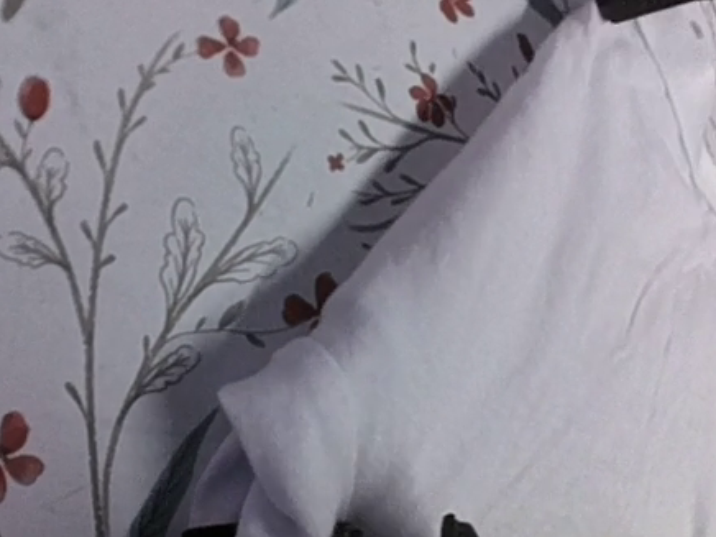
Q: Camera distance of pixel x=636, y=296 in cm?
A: About 15.4 cm
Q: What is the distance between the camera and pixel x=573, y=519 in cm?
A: About 12.8 cm
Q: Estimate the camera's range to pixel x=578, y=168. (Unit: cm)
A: About 14.4 cm
